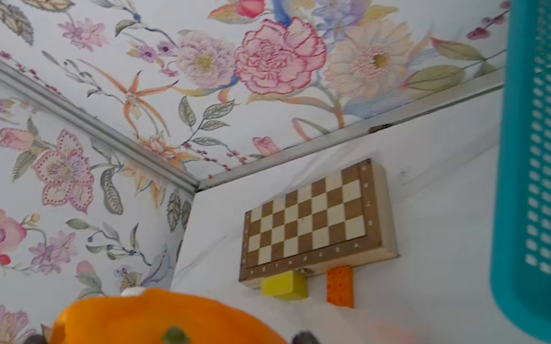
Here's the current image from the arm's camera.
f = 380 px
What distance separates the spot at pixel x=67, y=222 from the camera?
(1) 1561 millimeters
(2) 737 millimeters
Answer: 2
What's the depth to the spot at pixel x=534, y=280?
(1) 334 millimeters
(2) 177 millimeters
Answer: 1
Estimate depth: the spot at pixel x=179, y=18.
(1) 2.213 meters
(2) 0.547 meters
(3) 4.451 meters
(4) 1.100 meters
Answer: 2
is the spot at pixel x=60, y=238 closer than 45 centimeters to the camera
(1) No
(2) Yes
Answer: 1
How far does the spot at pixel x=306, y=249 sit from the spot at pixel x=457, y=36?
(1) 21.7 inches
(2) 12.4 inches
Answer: 2
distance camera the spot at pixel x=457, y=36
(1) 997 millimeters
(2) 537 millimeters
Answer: 2
